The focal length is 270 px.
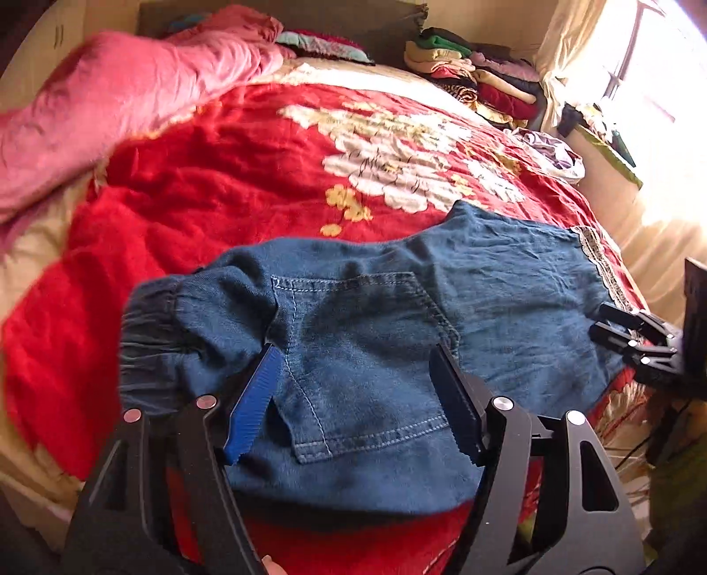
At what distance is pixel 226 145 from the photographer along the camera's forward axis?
0.784ft

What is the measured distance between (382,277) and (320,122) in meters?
0.26

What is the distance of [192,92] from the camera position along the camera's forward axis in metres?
0.35

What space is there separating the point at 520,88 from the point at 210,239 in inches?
82.21

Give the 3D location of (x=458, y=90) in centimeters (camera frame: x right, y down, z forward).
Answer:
(64.2, -116.2, 126.0)

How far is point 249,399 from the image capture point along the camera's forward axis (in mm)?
77

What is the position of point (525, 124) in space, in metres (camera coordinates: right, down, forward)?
(1.215, -1.103, 1.389)

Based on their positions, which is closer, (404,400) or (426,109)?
(404,400)

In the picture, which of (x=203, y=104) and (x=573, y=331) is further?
(x=203, y=104)

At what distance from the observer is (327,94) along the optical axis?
0.49 m

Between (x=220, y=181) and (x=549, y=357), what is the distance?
13.12 inches

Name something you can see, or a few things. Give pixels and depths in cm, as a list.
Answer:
- red floral blanket (230,177): 23.5 cm

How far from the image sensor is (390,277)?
0.545ft

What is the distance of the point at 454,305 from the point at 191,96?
54.5 cm

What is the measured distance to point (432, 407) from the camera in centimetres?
13.7

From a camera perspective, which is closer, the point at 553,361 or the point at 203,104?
the point at 553,361

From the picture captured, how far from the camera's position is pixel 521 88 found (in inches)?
48.73

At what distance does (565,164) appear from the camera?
1.12m
